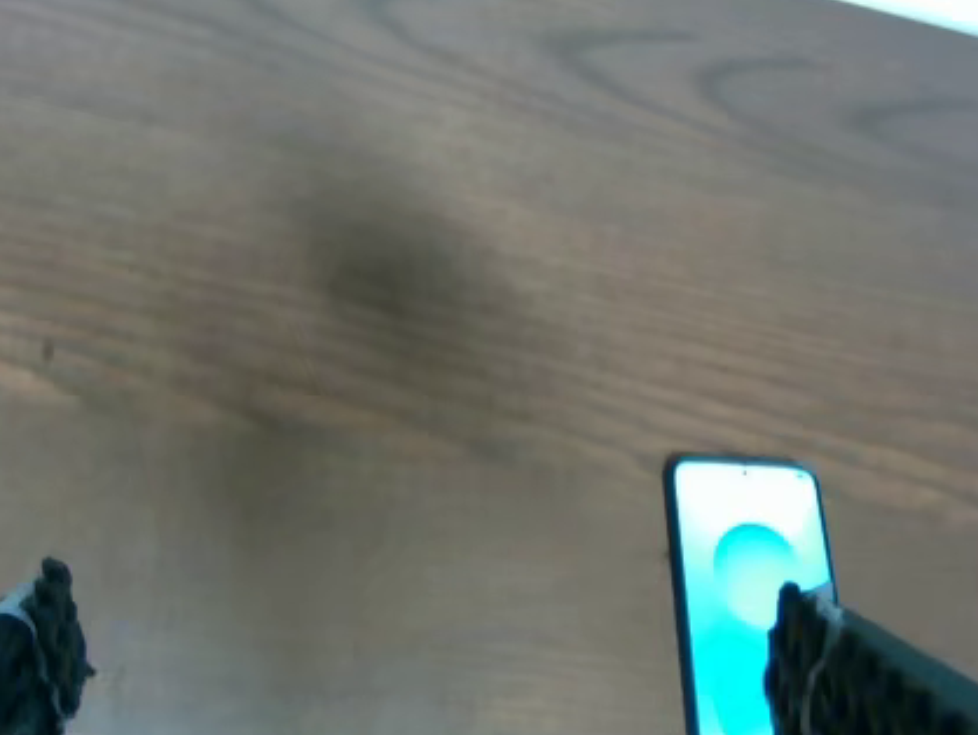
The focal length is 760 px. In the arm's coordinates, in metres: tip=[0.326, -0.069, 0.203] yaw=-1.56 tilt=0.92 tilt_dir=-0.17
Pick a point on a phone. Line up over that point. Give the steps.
Phone: pixel (747, 534)
Going straight down, the gripper lands at: (297, 698)
Offset right in the image ≈ 0.193 m
Offset up in the image ≈ 0.071 m
Image right, in the arm's axes = (cos(yaw), sin(yaw)) = (cos(-1.56), sin(-1.56)) = (0.011, -1.000)
Image up, in the arm's axes = (-sin(yaw), cos(yaw)) = (1.000, 0.011)
Move = offset right * image right + offset up * image up = 0.193 * (0.011, -1.000) + 0.071 * (1.000, 0.011) = (0.073, -0.192) m
New position = tip + move = (0.326, -0.069) + (0.073, -0.192) = (0.399, -0.261) m
Length of the move = sqrt(0.073^2 + (-0.192)^2) = 0.205 m
Lined up already (within 0.02 m)? 0.205 >= 0.02, so no
